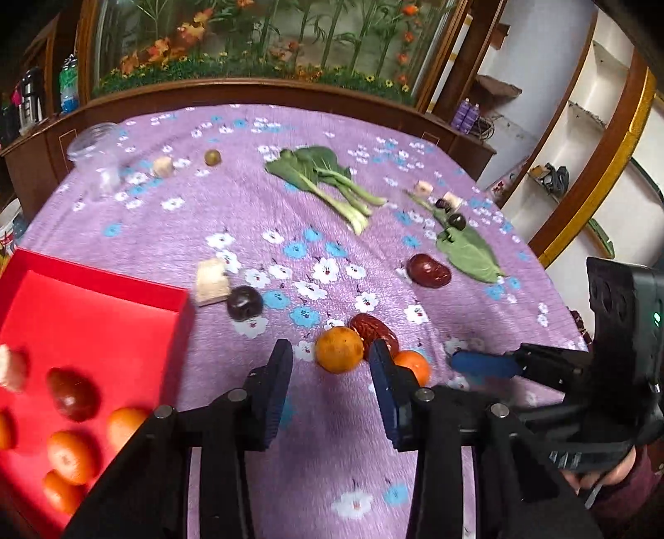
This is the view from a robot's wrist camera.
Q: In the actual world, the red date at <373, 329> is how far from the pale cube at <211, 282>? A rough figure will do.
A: The distance of the red date at <373, 329> from the pale cube at <211, 282> is about 12 cm.
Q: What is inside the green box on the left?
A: The box is red; it holds orange fruits, a brownish-red one and a pale chunk.
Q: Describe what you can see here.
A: Black gripper jaws reach over a cloth-covered table scattered with small fruits, leafy greens and pale chunks, with an open box holding more pieces at the left.
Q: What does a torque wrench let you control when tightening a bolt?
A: It lets you control how much turning force is applied to the bolt.
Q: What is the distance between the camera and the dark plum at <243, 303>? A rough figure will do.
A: Looking through the camera, the dark plum at <243, 303> is about 18 cm away.
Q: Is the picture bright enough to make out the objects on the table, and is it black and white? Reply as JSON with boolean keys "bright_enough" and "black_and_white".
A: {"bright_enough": true, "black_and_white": false}
